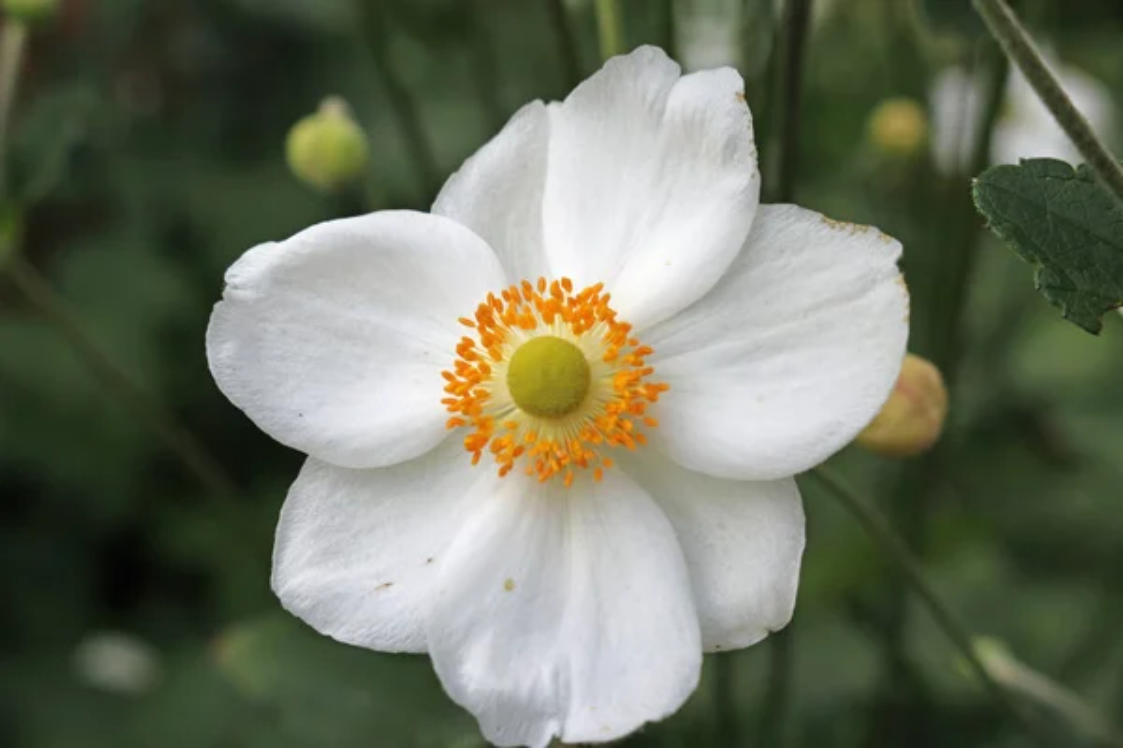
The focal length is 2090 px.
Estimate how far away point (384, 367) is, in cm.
22.2
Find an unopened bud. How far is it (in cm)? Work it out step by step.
Location: (908, 412)
Endpoints: (884, 455), (934, 367)
Apparent size = √((934 - 884)² + (455 - 367)²) = 101 px
Actual size ≈ 1.1 cm
Distance = focal length · actual size / apparent size = 2090 · 1.1 / 101 = 22.8 cm
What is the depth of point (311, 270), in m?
0.217
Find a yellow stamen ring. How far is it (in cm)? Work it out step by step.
Location: (549, 380)
Endpoints: (455, 361), (656, 401)
Apparent size = √((656 - 455)² + (401 - 361)²) = 205 px
Actual size ≈ 2.1 cm
Distance = focal length · actual size / apparent size = 2090 · 2.1 / 205 = 21.4 cm
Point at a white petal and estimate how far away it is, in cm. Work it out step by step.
Location: (349, 331)
Endpoints: (240, 406), (483, 245)
Apparent size = √((483 - 240)² + (406 - 245)²) = 291 px
Actual size ≈ 3.0 cm
Distance = focal length · actual size / apparent size = 2090 · 3.0 / 291 = 21.5 cm
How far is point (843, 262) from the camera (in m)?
0.207
